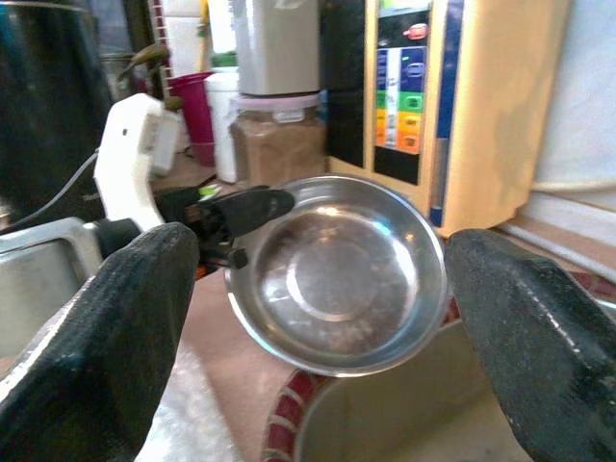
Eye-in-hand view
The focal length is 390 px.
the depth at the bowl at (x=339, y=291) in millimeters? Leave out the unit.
291

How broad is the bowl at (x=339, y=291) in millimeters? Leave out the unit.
147

